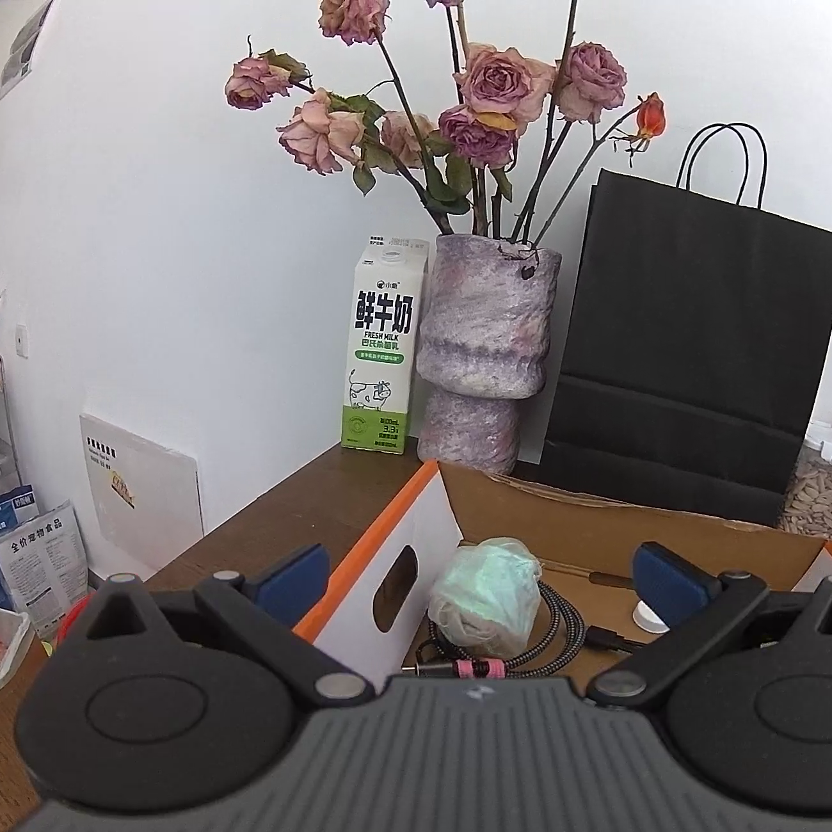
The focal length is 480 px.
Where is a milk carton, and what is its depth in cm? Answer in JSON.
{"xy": [391, 270], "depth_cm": 45.0}
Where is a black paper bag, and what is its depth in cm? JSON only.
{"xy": [704, 313], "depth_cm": 38.5}
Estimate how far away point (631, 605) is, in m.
0.314
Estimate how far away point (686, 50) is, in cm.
38.6
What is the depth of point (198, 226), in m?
0.592
